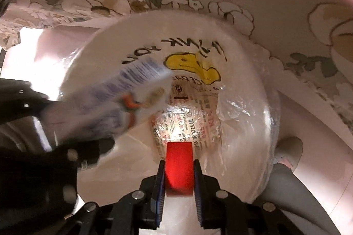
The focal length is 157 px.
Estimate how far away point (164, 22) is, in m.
0.133
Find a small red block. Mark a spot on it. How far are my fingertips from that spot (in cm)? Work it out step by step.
Where the fingertips would meet: at (180, 170), depth ≈ 12.9 cm
Small red block: at (179, 164), depth ≈ 11.0 cm
Ahead = object depth - fingertip depth = 11.0 - 12.9 = -1.9 cm
Right of the fingertips ≈ 0.0 cm
Down from the fingertips ≈ -1.0 cm
Distance = √(ahead² + right² + down²) = √((-1.9)² + 0.0² + (-1.0)²) = 2.1 cm
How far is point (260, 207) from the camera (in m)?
0.067
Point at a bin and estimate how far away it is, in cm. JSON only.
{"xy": [257, 87], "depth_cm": 10.9}
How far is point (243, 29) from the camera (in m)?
0.104
